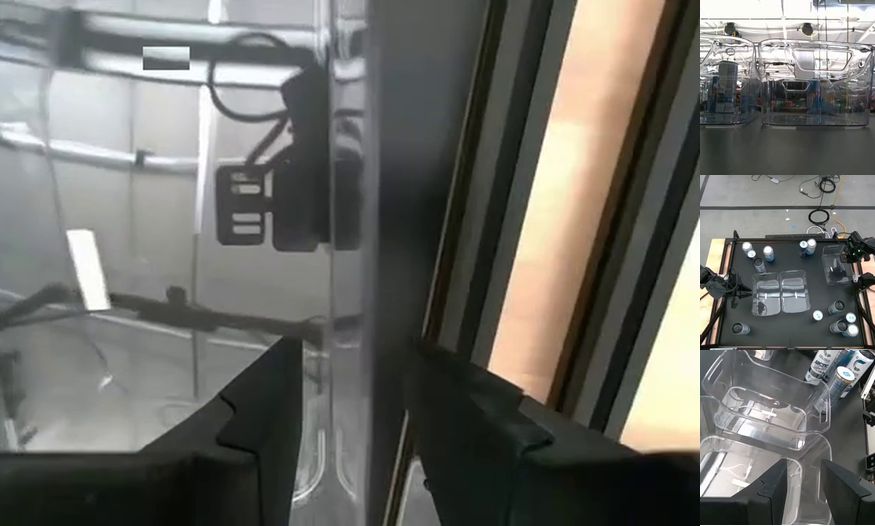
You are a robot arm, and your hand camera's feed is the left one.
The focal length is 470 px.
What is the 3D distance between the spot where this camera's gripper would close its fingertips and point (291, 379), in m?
0.030

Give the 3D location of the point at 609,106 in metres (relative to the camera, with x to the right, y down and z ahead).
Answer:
(0.087, -0.053, 0.169)

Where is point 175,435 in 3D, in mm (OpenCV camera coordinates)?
(-23, 23, 61)

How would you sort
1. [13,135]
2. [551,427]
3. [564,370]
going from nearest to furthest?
[551,427], [13,135], [564,370]

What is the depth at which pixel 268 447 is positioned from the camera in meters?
0.062

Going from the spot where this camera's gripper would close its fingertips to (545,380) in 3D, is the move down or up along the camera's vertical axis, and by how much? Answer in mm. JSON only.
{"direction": "down", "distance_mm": 28}

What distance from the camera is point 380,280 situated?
18.3cm

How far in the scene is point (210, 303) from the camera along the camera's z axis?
0.610ft

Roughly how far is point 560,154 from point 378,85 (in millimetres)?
68

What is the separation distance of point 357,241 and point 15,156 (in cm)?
13.4

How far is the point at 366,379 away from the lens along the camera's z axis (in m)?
0.196

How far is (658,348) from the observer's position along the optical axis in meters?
0.194

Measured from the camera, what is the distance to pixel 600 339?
193 mm

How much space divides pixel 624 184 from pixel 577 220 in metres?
0.019

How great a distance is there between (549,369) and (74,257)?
197mm

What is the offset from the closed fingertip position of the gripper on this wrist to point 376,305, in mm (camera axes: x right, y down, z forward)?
(9, -3, 76)

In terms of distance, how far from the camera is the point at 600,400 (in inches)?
7.85

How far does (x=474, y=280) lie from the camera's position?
0.185 m

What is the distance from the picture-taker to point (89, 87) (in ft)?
0.526

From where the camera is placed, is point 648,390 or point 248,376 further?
point 648,390

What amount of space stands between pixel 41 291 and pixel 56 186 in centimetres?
4.7

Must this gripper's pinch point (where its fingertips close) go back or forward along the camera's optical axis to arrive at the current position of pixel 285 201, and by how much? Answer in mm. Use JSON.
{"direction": "forward", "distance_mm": 64}

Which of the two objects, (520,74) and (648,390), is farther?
(648,390)

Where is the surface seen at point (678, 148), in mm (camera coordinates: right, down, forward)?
(111, -39, 171)

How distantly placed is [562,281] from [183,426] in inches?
6.36

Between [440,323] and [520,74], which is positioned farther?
[440,323]

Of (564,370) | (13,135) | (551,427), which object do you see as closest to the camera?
(551,427)
